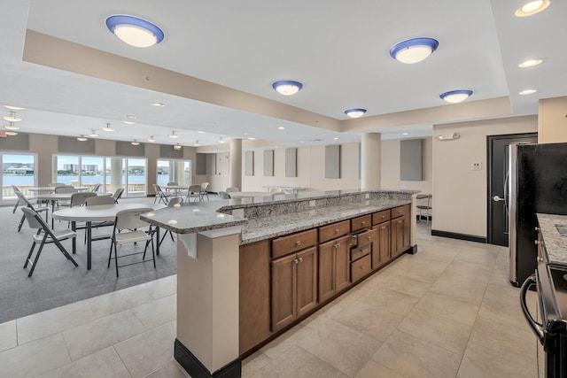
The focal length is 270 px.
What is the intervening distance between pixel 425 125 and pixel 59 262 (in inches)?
264

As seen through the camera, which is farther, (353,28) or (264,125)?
(264,125)

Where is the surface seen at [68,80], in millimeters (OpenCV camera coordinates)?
(-2524, -1280, 3223)

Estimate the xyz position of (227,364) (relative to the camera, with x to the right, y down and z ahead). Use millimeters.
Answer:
(-354, 1105, 1729)

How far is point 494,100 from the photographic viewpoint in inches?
185

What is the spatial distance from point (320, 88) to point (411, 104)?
6.67 feet

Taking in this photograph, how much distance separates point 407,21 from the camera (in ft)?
7.91

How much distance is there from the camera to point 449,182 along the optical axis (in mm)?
5562

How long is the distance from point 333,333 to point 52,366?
2.01m

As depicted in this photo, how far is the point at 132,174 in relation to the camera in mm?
13109

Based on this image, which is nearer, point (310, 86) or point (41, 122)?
point (310, 86)

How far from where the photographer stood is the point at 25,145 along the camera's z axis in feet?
33.3

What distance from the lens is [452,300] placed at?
2.86 m

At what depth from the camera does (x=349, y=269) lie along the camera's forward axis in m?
2.95

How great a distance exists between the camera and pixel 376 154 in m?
6.93

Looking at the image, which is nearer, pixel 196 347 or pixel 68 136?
pixel 196 347

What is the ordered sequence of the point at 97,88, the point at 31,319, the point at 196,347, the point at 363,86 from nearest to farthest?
the point at 196,347
the point at 31,319
the point at 97,88
the point at 363,86

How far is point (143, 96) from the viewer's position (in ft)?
12.6

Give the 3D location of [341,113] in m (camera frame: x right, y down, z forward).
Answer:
(1.27, -1.64, 5.99)

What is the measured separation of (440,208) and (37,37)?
6.70 meters

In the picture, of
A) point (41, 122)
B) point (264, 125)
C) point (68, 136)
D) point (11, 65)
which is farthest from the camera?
point (68, 136)

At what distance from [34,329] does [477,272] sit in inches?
192

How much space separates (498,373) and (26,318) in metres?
3.74
